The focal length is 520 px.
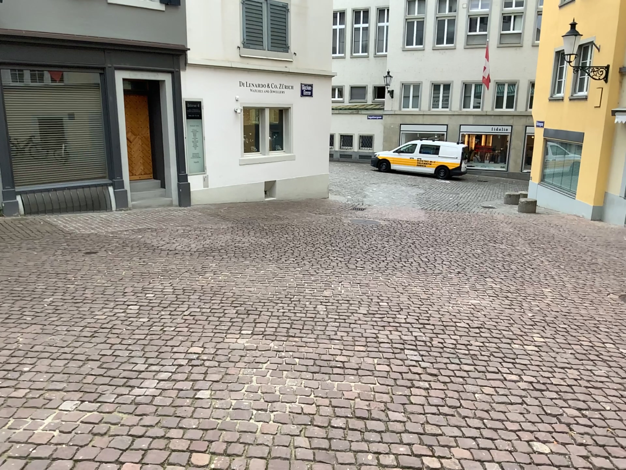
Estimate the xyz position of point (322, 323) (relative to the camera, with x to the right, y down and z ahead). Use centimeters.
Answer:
(14, 81, 482)

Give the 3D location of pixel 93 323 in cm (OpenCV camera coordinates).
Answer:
(-188, 77, 456)

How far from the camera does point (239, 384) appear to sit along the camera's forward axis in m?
3.35

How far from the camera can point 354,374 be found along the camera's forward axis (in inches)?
142

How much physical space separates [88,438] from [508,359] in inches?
121

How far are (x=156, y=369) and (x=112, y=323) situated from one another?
4.15ft

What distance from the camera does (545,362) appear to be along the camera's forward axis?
4.11 meters

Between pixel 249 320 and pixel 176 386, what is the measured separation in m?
1.55

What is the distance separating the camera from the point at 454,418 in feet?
10.2

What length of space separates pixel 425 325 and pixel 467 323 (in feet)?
1.47

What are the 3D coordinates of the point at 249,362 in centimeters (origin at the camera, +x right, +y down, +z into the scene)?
(-42, 91, 371)

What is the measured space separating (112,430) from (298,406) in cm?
104

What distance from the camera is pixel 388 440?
2.80m

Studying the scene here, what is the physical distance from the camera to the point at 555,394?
139 inches

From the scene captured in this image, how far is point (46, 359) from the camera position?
11.9 ft

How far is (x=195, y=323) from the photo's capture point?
15.2ft

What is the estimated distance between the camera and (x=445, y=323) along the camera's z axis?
4.97 metres
